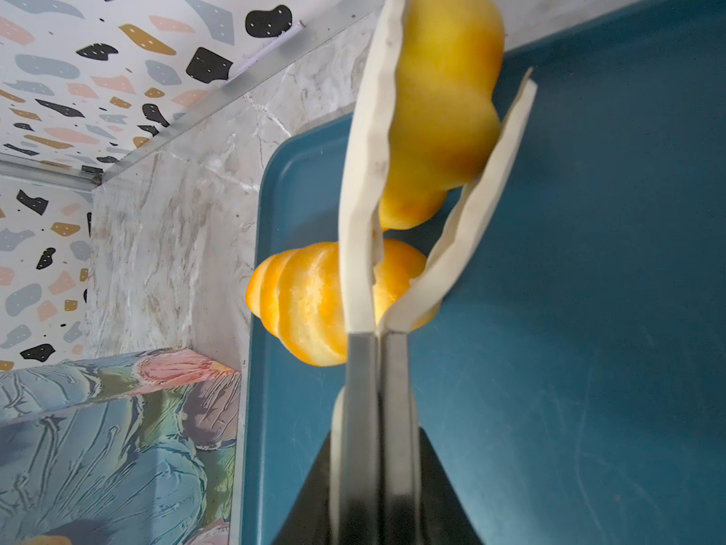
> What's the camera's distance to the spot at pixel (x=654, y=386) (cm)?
9.2 cm
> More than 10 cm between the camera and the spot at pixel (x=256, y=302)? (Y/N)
Y
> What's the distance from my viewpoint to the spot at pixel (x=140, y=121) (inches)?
17.1 in
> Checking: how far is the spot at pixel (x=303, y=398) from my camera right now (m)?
0.196 m
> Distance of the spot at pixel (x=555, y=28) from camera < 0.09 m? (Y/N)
N
